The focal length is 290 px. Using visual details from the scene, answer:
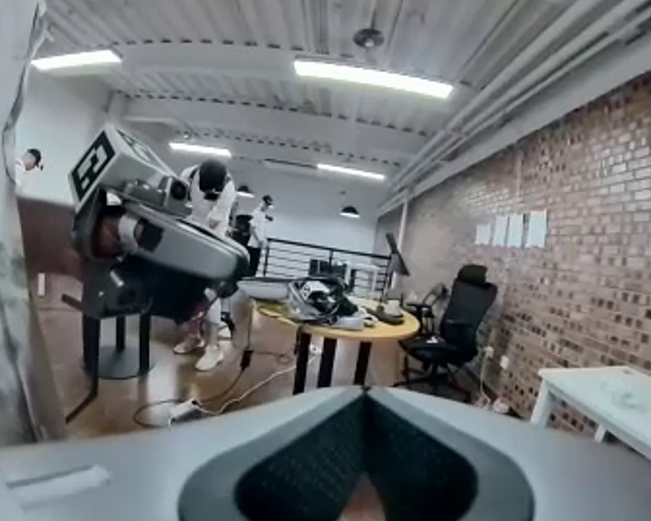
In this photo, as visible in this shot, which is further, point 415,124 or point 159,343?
point 415,124

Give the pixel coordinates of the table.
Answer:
[644,417]

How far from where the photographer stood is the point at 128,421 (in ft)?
4.612

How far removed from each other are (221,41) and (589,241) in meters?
3.602

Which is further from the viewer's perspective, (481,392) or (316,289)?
(481,392)

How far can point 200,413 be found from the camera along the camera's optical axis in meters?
1.616

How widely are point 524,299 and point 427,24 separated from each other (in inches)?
90.53

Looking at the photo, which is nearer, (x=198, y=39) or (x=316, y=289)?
(x=316, y=289)

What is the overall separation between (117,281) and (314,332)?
3.704ft

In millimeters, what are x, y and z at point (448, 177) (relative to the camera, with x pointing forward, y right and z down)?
(3936, 1788, -1227)

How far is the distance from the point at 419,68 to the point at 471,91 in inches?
23.56

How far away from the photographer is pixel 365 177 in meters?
4.979

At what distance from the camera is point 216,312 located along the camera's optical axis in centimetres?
239.7

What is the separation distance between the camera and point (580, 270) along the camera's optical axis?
1.384m

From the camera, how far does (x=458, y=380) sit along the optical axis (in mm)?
2514

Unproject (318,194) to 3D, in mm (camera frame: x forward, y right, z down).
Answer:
(5175, -133, -1179)

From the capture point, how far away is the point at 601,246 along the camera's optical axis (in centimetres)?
123.0

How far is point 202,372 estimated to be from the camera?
2.125m
